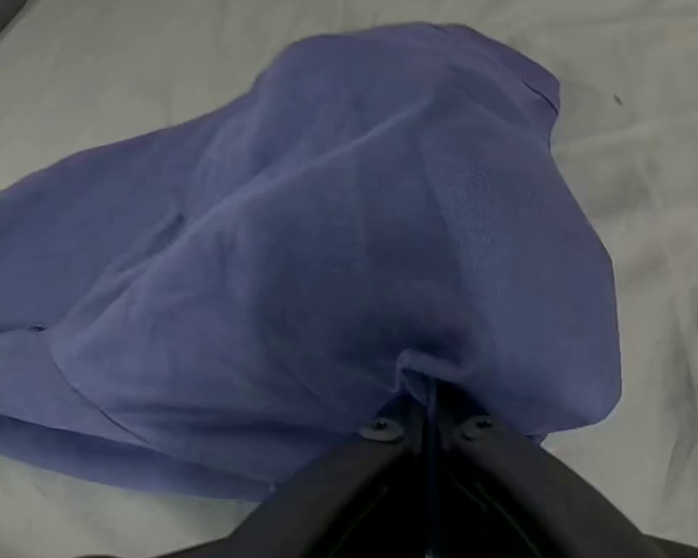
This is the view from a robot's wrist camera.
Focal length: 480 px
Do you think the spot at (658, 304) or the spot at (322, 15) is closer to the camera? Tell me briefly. I'd say the spot at (658, 304).
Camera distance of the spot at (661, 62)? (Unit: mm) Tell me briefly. Roughly 174 millimeters from the viewpoint.
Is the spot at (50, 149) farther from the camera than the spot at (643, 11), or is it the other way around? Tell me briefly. the spot at (50, 149)
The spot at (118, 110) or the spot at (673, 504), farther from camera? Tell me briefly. I'd go with the spot at (118, 110).
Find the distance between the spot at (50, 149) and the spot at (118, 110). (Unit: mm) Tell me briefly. Roughly 72 millimeters.
